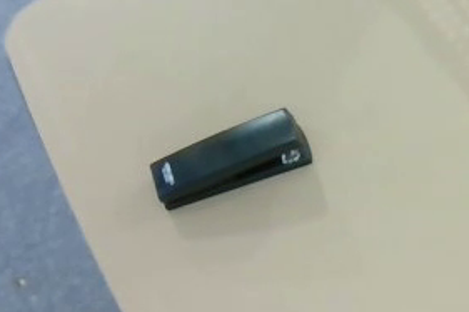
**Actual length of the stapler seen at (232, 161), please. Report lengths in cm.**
11.5 cm.

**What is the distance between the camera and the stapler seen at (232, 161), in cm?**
43.0 cm.

